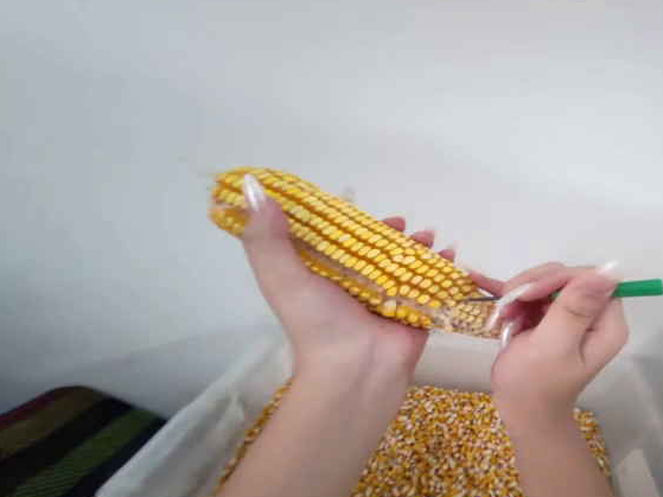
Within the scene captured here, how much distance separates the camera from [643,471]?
331 millimetres

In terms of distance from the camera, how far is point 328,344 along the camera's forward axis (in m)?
0.190

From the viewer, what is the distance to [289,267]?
0.656 ft

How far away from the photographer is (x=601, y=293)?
12.7 centimetres

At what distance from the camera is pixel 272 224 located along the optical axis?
0.669 ft

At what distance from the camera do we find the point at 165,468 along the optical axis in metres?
0.397

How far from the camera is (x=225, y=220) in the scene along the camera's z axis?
0.771 feet

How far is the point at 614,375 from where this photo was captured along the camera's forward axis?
450 mm
